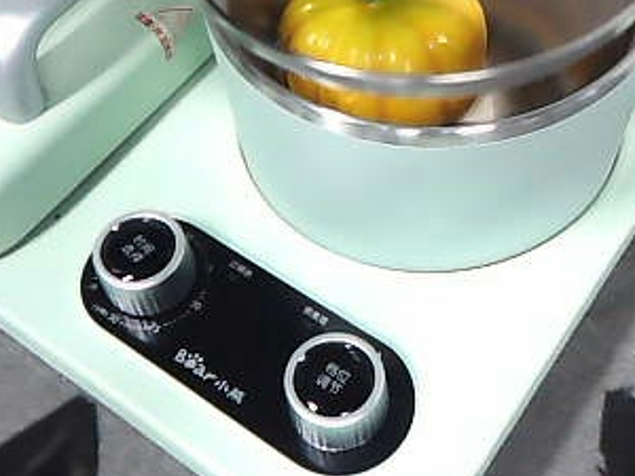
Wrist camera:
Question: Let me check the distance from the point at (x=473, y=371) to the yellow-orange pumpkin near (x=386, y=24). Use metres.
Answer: around 0.128 meters

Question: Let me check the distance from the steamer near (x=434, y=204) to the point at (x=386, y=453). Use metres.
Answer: around 0.082 meters

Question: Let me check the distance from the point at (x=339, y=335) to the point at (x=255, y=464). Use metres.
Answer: around 0.050 meters

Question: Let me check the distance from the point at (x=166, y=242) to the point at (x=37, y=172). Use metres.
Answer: around 0.057 meters

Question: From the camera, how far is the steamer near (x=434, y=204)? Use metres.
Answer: around 0.309 meters

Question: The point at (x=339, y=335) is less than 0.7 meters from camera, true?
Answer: yes

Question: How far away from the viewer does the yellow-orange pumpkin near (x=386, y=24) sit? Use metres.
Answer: around 0.344 meters

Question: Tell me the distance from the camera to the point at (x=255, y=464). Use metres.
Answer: around 0.313 meters

